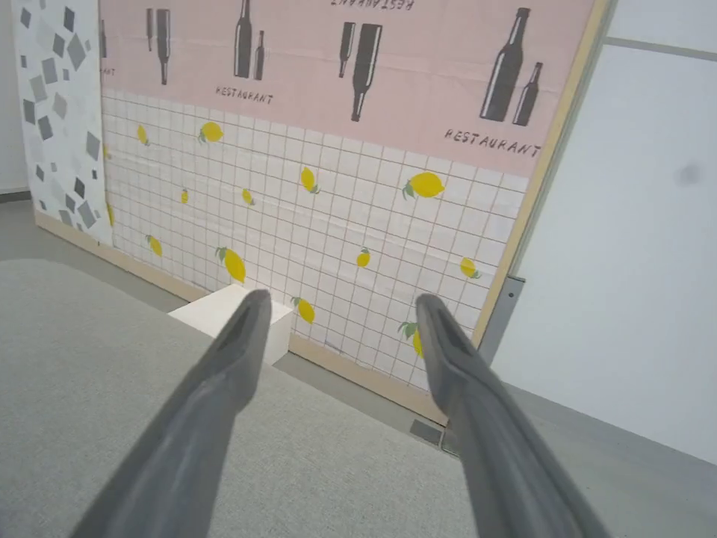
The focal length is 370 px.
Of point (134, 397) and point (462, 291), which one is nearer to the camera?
point (134, 397)

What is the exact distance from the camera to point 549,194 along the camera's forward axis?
869 mm

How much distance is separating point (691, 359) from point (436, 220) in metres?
0.64

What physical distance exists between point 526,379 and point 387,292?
0.46 metres

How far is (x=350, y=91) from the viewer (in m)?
0.80

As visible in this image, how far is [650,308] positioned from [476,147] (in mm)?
537

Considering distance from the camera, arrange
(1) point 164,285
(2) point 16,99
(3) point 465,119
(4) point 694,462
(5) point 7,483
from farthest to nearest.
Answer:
(2) point 16,99 > (1) point 164,285 > (4) point 694,462 > (3) point 465,119 > (5) point 7,483

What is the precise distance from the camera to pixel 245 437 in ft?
1.16

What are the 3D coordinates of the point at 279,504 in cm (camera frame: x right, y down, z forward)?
(-6.4, 19.2, 29.6)

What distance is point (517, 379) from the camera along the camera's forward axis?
1015 mm

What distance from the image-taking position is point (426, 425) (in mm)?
912

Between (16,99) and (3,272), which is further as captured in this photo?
(16,99)

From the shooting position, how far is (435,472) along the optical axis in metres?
0.38

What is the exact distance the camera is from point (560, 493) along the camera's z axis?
5.8 cm

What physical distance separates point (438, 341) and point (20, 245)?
1892 mm

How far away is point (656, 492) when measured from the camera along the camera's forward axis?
2.979ft

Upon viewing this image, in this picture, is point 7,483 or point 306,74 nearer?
point 7,483

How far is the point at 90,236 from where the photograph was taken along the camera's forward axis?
1.36 metres

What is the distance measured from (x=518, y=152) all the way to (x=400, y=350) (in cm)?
50.7

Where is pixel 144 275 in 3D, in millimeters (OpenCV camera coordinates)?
(-769, 24, 1276)

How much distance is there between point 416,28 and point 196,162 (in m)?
0.67

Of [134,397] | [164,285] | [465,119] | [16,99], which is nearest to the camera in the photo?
[134,397]

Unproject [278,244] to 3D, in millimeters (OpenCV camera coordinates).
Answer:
(-217, -65, 990)
